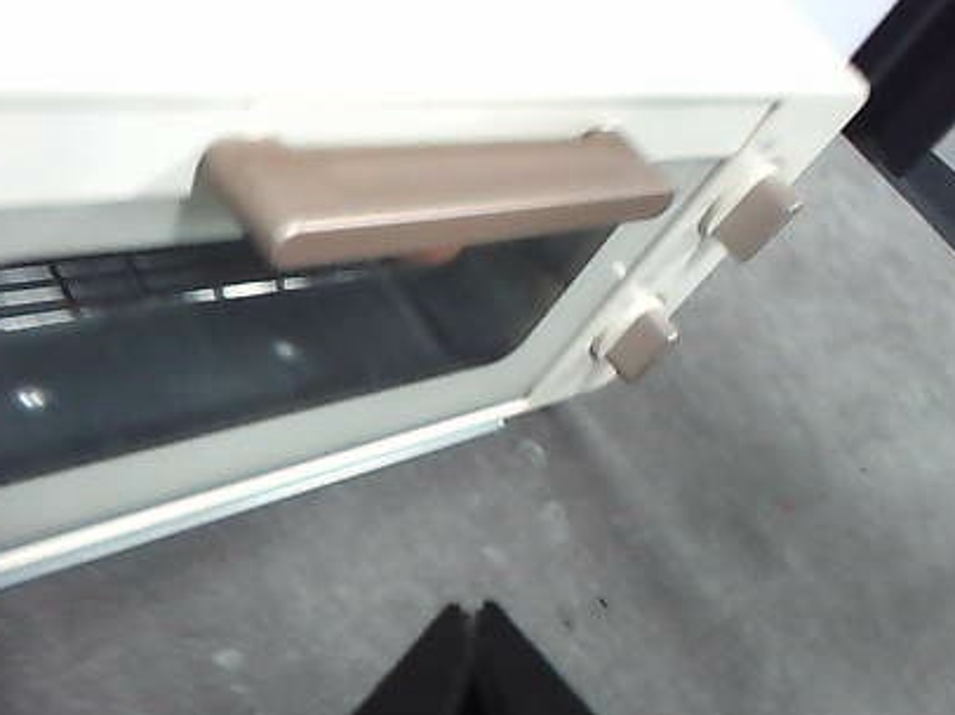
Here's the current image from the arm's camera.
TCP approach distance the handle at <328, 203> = 4.2 in
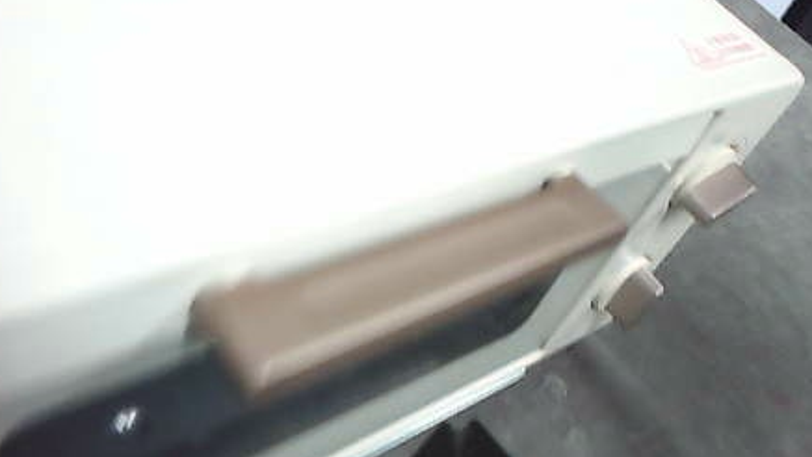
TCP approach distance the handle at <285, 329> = 2.8 in
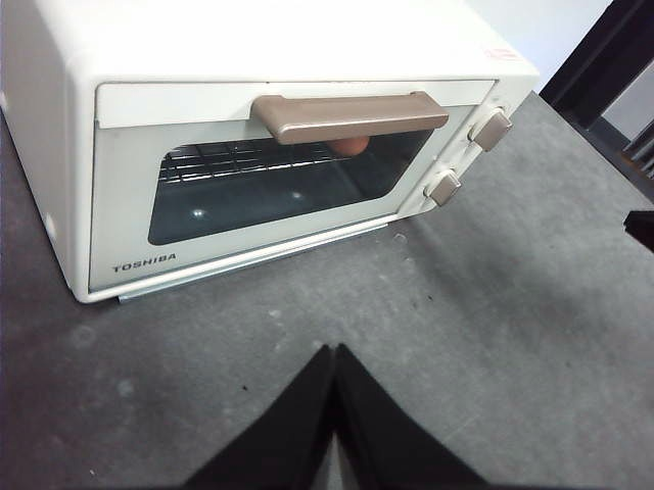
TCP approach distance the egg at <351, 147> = 9.5 in
